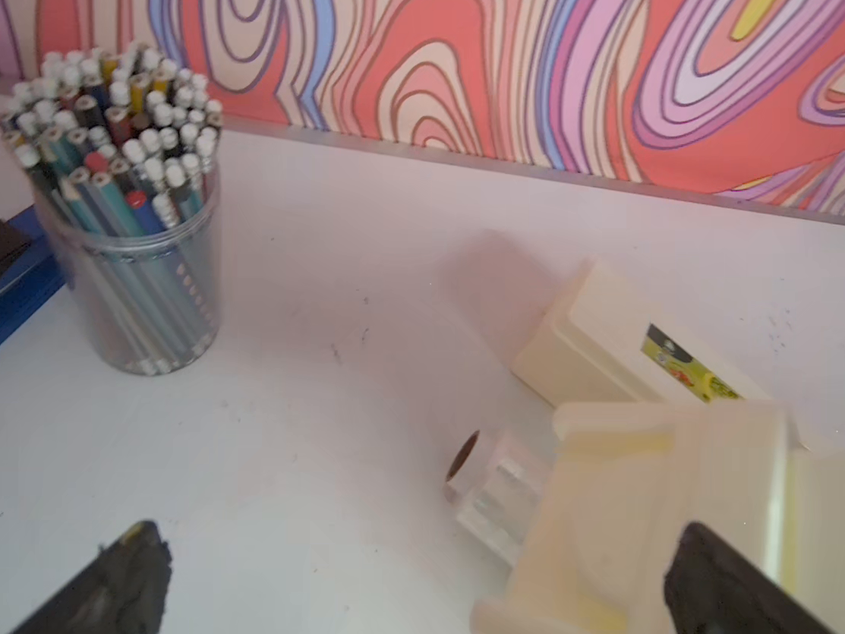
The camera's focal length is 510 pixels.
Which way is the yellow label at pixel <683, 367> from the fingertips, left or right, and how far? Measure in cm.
Right by 21 cm
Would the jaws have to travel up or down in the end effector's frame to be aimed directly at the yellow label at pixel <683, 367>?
Down
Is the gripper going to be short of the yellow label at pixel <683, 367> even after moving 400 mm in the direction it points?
No
